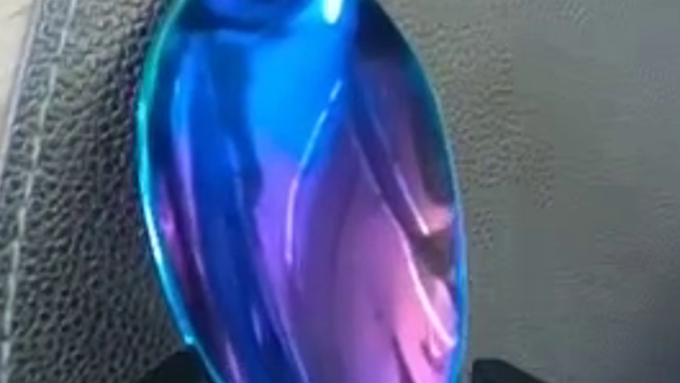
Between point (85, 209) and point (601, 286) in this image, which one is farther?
point (601, 286)

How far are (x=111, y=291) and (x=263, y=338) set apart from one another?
2.6 cm

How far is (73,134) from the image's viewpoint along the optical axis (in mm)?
94

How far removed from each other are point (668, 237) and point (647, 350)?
0.02 meters

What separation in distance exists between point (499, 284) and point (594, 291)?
0.087 feet

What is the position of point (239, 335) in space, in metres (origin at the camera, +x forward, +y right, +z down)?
(0.085, -0.011, 0.015)

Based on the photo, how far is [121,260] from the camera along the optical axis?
0.10 meters

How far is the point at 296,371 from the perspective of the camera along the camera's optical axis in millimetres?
87

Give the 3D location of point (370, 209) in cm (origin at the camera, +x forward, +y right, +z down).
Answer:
(9.2, 0.3, 0.2)

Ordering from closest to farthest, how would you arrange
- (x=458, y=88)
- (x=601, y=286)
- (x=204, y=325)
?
(x=204, y=325) → (x=458, y=88) → (x=601, y=286)

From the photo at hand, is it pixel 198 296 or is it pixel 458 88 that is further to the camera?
pixel 458 88

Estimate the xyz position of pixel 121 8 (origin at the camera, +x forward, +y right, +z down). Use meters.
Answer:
(0.094, -0.025, -0.020)

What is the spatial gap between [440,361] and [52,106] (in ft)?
0.17

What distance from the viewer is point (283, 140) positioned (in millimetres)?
88

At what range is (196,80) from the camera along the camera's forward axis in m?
0.09

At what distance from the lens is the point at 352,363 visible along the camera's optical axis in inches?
3.53

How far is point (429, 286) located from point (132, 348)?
3.9 cm

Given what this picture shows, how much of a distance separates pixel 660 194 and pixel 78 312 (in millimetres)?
114

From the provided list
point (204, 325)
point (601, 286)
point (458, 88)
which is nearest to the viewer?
point (204, 325)

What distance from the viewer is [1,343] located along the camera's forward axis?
0.09 meters

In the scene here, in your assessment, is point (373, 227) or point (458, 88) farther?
point (458, 88)

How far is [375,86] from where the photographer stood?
0.308 ft

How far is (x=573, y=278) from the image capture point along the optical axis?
15.4 cm
